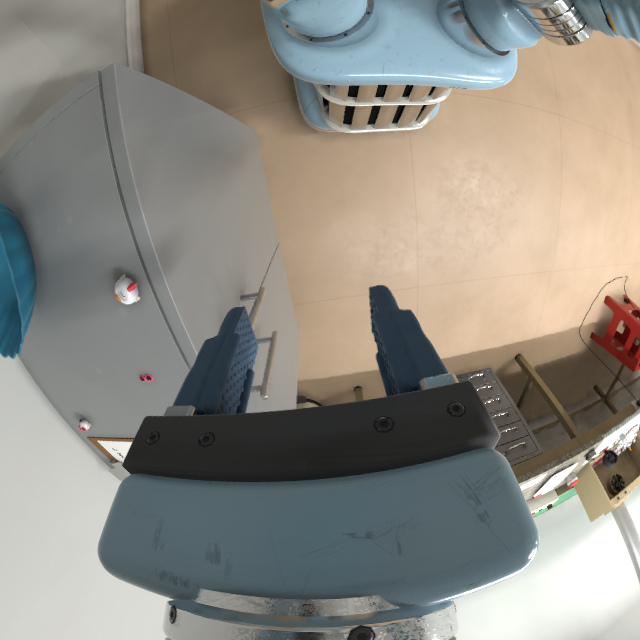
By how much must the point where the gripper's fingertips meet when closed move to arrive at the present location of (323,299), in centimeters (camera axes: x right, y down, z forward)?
(2.0, -8.4, 99.8)

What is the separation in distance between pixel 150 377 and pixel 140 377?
0.017m

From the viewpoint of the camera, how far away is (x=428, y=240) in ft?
3.355

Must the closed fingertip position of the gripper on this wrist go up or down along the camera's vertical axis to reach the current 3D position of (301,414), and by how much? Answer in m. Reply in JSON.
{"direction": "down", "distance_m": 0.024}

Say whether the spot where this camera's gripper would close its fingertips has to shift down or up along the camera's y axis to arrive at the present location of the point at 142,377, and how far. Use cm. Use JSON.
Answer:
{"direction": "down", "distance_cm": 7.5}

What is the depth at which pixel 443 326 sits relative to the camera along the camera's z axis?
1.238m

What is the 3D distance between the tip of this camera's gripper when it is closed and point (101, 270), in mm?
243

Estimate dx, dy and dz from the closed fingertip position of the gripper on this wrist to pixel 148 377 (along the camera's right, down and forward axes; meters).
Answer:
(-0.212, 0.074, 0.148)

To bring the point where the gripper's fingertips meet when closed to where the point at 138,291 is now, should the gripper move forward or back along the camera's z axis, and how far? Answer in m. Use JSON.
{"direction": "forward", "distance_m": 0.090}

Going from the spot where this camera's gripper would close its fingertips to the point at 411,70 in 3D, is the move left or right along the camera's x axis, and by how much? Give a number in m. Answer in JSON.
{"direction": "right", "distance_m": 0.167}

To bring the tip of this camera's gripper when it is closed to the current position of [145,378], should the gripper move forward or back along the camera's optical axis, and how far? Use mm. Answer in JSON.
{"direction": "forward", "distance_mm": 148}

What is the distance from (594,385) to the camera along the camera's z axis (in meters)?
1.648

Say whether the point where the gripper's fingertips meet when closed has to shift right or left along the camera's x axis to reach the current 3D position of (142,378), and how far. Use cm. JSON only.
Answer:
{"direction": "left", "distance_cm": 22.3}

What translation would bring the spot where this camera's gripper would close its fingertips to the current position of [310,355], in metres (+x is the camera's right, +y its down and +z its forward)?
(-0.039, 0.168, 1.149)

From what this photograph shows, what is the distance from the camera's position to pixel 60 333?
26.8cm

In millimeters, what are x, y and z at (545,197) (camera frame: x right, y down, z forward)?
(1032, -561, 892)

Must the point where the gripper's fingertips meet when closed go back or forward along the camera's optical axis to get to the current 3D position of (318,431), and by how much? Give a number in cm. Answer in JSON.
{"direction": "back", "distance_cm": 9.3}

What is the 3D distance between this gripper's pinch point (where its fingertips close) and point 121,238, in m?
0.210
